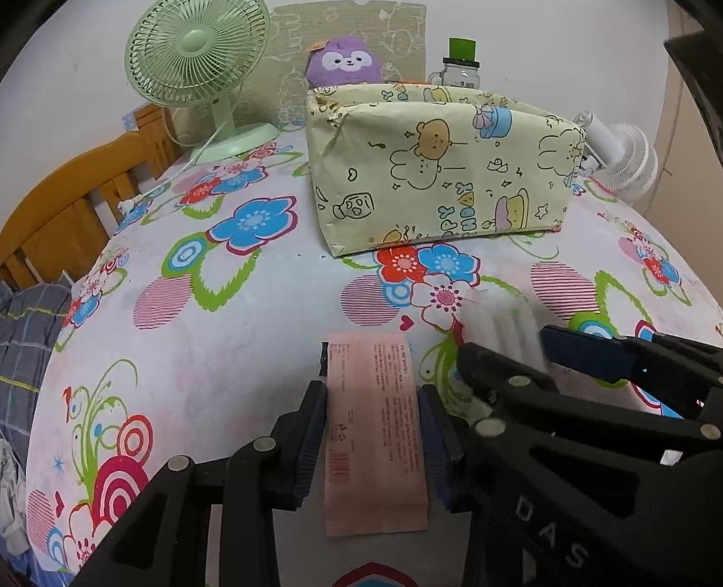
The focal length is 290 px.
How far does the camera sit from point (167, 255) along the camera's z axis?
222 millimetres

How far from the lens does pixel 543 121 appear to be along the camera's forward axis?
0.138m

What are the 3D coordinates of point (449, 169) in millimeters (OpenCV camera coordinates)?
(51, -73, 156)

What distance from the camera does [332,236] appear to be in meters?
0.182

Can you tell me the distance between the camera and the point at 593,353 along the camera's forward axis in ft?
0.333

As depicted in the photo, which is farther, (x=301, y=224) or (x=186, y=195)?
(x=186, y=195)

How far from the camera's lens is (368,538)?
3.26 inches

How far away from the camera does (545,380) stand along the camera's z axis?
2.99 inches

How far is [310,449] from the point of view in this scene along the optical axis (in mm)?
84

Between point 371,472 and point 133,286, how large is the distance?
0.782ft

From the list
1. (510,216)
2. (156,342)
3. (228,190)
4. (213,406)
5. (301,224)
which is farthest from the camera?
(228,190)

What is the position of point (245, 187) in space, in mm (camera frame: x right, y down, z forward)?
(-132, -122, 301)

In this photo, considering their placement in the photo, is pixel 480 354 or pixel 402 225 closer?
pixel 480 354

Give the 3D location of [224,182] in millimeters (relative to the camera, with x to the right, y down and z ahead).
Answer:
(-173, -143, 325)

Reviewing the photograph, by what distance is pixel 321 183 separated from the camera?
154 millimetres

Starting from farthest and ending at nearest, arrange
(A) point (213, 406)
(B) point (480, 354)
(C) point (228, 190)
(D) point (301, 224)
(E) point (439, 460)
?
(C) point (228, 190) > (D) point (301, 224) > (A) point (213, 406) > (B) point (480, 354) > (E) point (439, 460)

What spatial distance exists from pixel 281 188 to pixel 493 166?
211mm

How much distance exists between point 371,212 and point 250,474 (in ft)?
0.487

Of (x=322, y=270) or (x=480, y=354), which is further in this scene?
(x=322, y=270)

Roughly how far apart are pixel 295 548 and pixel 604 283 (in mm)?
257

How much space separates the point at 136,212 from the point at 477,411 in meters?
0.449

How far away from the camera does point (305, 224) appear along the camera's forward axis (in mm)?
230

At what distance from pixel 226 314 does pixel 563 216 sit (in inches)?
10.47
